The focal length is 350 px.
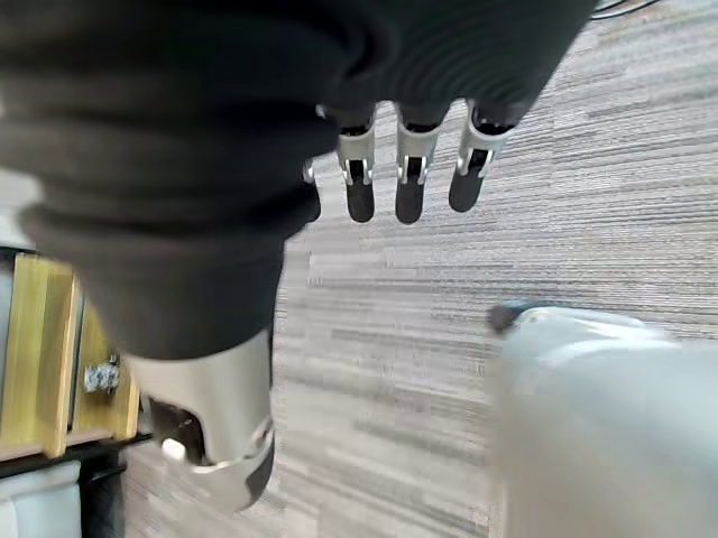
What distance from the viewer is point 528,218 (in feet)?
1.891

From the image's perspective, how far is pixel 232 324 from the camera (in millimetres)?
62

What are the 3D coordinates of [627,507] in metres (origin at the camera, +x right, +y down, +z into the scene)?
(0.093, 0.072, 0.114)

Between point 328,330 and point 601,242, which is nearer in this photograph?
point 601,242

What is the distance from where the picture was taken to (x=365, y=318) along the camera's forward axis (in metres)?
0.722

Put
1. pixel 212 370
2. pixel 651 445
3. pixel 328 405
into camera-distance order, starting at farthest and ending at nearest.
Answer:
pixel 328 405
pixel 651 445
pixel 212 370

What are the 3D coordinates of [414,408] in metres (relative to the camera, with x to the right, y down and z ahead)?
(0.136, 0.227, 0.655)

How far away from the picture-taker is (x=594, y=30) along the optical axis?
0.547 m

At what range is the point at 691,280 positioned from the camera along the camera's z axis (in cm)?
47.0

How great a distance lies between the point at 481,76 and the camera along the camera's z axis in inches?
2.63

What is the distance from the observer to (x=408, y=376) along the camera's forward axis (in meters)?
0.664

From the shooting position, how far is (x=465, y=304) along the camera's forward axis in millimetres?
619

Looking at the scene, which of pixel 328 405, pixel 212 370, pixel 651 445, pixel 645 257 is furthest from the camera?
pixel 328 405

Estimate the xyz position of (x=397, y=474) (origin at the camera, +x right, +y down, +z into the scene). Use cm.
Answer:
(10.6, 35.4, 66.4)

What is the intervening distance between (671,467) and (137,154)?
0.526 ft

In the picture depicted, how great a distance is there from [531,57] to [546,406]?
0.173 meters

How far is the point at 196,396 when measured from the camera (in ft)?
0.212

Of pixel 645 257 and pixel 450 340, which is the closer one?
pixel 645 257

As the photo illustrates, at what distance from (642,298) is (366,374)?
1.512 feet

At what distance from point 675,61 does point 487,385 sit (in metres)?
0.550

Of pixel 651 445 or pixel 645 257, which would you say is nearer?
pixel 651 445

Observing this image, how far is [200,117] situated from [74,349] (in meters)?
1.223

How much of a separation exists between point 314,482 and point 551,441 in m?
0.713
